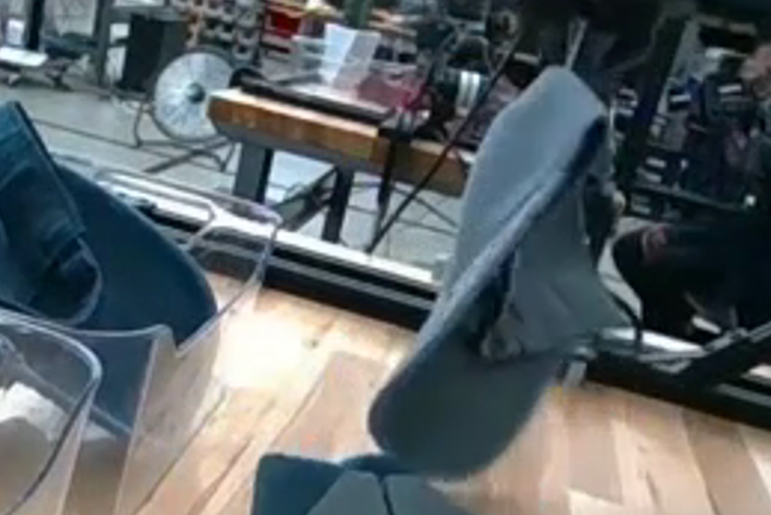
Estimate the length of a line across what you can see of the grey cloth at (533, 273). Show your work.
True size: about 18.0 cm
Endpoints: (449, 475), (603, 107)
Apparent size = sqrt((603 - 449)^2 + (475 - 107)^2) = 399 px
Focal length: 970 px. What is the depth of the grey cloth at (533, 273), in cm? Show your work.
Distance = focal length * true size / apparent size = 970 * 18.0 / 399 = 43.8 cm
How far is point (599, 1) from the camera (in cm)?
50.6
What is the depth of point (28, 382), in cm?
38.8
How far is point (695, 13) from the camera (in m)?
0.510
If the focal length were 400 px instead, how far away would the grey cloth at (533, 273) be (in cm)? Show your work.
Distance = focal length * true size / apparent size = 400 * 18.0 / 399 = 18.0 cm
